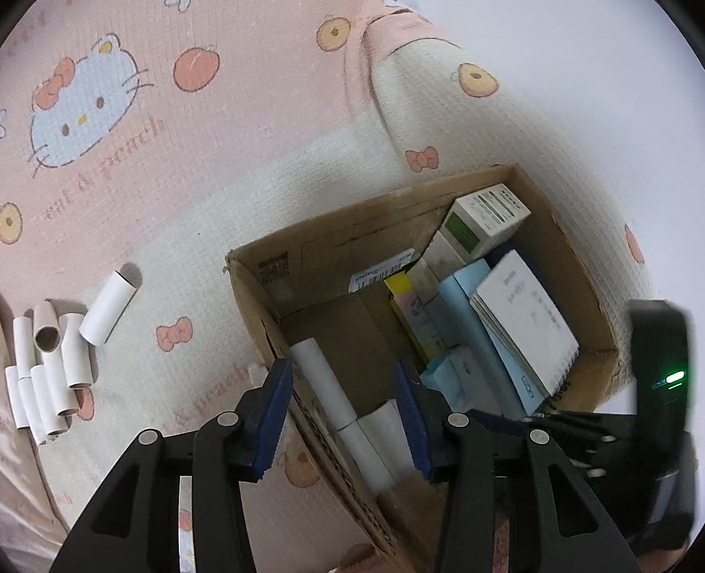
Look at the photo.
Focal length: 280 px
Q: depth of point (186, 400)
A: 25.3 cm
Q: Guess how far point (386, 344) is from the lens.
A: 30.8 cm
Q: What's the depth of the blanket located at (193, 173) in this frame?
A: 31.6 cm
